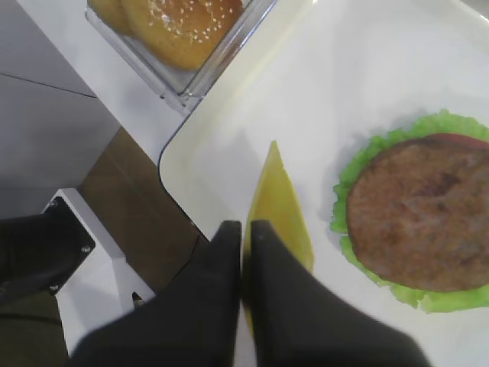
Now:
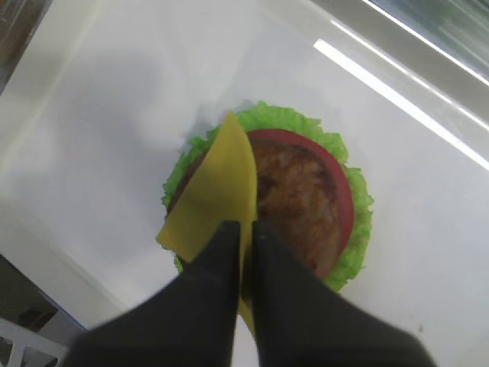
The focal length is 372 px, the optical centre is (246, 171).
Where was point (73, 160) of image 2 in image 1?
[252, 148]
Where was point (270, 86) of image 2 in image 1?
[447, 97]
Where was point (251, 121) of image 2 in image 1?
[433, 126]
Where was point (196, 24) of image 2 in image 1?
[381, 40]
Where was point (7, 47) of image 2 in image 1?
[226, 51]
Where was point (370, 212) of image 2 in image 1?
out of view
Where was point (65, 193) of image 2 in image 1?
[241, 175]
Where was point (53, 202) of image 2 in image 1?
[230, 182]
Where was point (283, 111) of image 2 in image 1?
[464, 119]
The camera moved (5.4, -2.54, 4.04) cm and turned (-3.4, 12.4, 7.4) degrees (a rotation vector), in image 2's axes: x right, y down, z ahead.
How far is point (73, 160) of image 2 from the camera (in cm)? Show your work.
Same point in image 1: (252, 148)
Lens distortion: small
Without the rotation = (252, 148) rotated by (3.4, -12.4, -7.4) degrees = (166, 130)
Disparity in x = 166 - 73 = 93 px
Pixels from centre = 166 - 246 = -80 px
Depth = (focal length * move right - pixels from centre * move ahead) / disparity = (372 * 5.4 - (-80) * 4.04) / 93 = (2008.8 - (-323.2)) / 93 = 2332 / 93 = 25.1 cm
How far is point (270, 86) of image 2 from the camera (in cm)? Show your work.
Same point in image 1: (447, 97)
Lens distortion: small
Without the rotation = (447, 97) rotated by (3.4, -12.4, -7.4) degrees = (343, 62)
Disparity in x = 343 - 270 = 73 px
Pixels from centre = 343 - 246 = 97 px
Depth = (focal length * move right - pixels from centre * move ahead) / disparity = (372 * 5.4 - 97 * 4.04) / 73 = (2008.8 - 391.88) / 73 = 1616.92 / 73 = 22.1 cm
